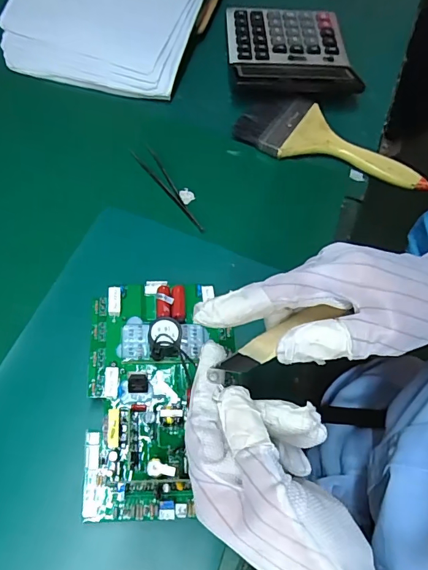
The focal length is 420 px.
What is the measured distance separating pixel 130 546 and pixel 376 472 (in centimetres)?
18.1

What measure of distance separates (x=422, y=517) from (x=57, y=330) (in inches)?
11.67

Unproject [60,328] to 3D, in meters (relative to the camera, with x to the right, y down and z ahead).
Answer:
(-0.141, 0.040, 0.366)

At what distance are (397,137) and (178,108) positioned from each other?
3.774 ft

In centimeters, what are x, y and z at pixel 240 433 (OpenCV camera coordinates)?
(1.3, 8.0, 22.2)

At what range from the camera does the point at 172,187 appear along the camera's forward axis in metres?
0.45

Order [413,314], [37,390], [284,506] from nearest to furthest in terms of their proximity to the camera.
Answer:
[284,506], [413,314], [37,390]

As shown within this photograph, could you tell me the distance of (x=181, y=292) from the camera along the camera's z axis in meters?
0.34

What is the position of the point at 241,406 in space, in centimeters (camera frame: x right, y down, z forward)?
(1.4, 6.8, 23.2)

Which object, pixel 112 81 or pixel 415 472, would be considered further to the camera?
pixel 112 81

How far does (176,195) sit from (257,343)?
9.31 inches

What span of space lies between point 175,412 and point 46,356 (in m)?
0.14

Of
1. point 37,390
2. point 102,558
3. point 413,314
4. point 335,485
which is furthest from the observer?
point 335,485

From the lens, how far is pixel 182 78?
1.752 feet

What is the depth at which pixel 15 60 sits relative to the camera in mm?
509

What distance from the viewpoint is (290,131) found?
0.49 meters

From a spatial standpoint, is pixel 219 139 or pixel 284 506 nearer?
pixel 284 506

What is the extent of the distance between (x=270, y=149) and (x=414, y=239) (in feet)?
0.61

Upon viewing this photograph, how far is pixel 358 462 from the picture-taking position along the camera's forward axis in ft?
1.24

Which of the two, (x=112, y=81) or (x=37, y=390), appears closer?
(x=37, y=390)

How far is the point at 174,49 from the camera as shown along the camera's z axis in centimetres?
50.5

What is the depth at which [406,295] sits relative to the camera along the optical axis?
0.805ft

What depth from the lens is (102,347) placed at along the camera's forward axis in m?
0.32
